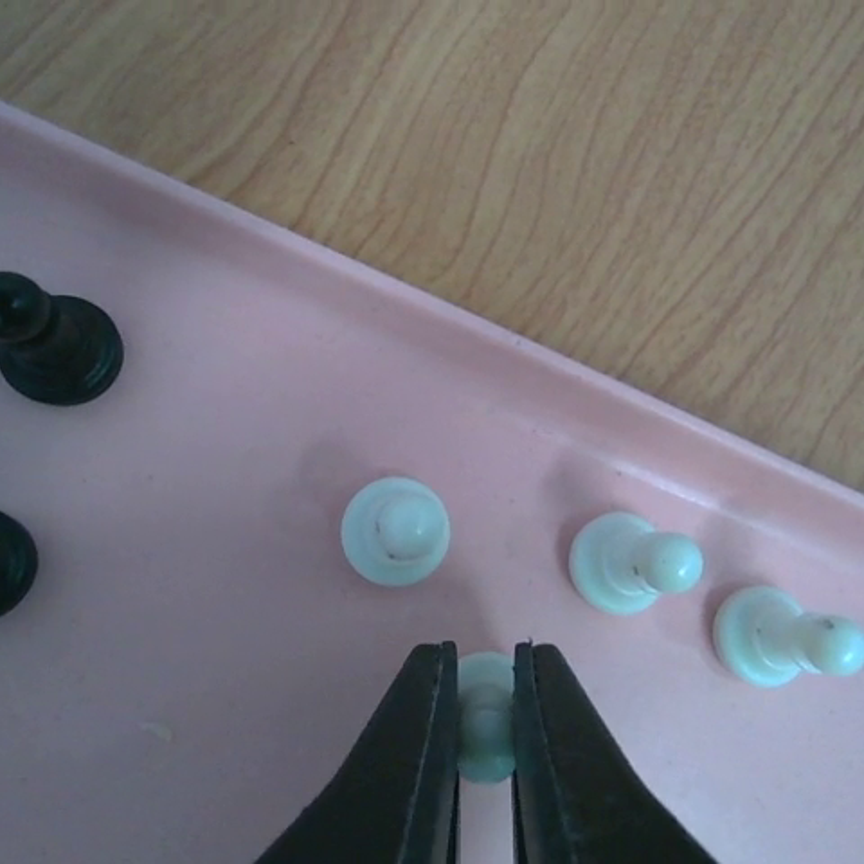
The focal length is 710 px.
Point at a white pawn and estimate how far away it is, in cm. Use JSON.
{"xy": [767, 639], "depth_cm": 10.7}
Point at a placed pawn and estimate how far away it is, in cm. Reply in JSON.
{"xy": [60, 346], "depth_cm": 9.0}
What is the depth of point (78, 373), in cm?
9.5
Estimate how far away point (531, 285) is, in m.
0.123
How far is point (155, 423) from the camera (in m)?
0.102
